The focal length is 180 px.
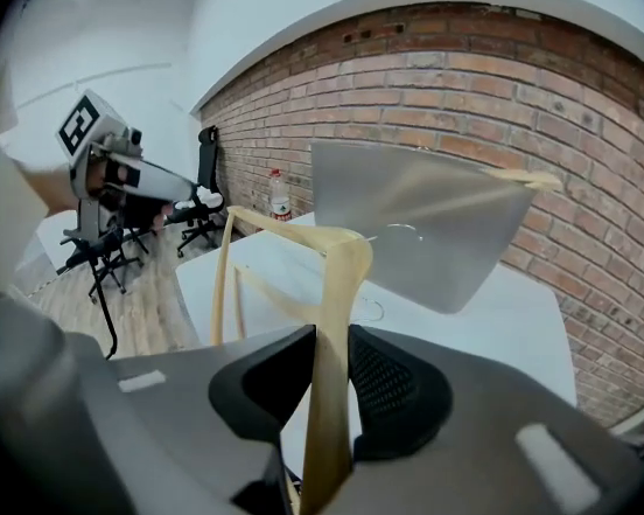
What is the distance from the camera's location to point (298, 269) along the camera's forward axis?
37.7cm

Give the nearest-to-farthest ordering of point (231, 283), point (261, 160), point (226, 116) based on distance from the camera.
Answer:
point (231, 283) → point (261, 160) → point (226, 116)

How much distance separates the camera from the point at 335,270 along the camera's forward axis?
13.6 cm

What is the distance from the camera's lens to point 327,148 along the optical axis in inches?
9.78

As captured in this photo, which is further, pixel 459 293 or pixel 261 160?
pixel 261 160

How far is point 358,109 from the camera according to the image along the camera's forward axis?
464 millimetres

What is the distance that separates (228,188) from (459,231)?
1.964 meters

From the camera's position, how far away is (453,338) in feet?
0.764

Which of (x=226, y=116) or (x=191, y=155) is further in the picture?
(x=191, y=155)

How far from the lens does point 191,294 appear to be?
305 millimetres

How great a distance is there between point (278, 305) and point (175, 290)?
1.521m

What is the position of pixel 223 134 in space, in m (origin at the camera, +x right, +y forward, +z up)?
(-0.921, 1.276, 1.081)

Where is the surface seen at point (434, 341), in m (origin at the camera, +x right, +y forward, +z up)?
(0.172, 0.234, -0.136)

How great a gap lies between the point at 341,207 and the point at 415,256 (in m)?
0.148

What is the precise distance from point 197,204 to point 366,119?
1.588m

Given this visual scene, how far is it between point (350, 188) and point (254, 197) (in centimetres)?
118.7

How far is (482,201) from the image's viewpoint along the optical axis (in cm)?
15.4

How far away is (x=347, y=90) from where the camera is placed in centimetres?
45.2

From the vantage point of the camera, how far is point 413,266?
261mm

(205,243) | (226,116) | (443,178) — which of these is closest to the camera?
(443,178)

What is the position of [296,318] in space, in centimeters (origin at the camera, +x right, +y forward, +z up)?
(-4.1, 28.1, -9.8)

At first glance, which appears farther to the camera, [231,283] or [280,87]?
[280,87]

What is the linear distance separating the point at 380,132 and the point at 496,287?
54.9 cm
